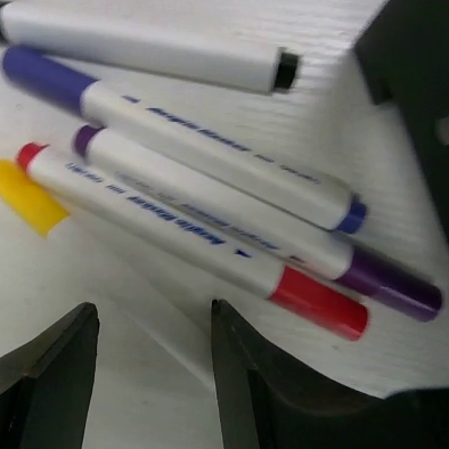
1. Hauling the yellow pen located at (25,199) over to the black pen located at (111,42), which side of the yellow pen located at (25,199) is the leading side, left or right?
Right.
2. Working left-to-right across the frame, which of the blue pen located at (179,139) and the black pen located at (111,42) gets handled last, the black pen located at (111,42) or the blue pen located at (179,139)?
The blue pen.
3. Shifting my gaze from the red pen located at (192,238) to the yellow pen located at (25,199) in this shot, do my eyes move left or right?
Left.
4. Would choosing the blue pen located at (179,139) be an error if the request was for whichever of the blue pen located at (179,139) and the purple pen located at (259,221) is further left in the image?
No.
